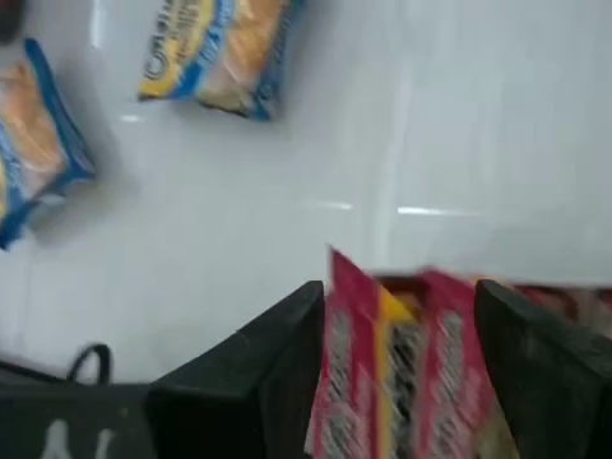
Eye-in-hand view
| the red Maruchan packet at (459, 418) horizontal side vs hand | Right. |
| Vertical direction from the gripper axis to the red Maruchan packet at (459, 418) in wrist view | Down. |
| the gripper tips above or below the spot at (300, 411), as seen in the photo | Above. |
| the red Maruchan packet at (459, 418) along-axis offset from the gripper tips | 1.5 cm. |
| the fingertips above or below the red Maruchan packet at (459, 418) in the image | Above. |
